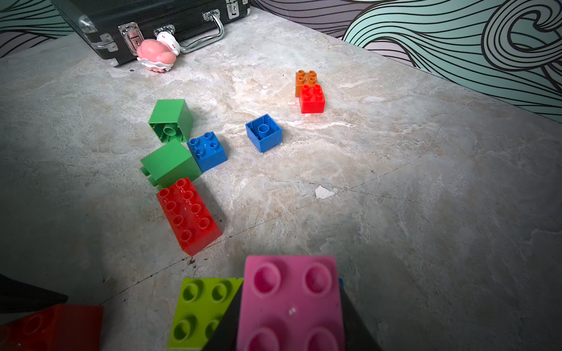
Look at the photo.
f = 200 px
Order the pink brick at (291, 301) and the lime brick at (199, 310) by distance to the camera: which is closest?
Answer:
The pink brick.
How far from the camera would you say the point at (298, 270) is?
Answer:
2.7 inches.
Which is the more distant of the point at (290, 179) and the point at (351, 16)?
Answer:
The point at (351, 16).
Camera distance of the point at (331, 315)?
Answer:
2.5 inches.
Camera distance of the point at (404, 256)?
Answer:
7.3 inches.
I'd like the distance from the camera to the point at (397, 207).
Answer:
8.4 inches.
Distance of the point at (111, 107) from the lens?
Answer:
10.5 inches.
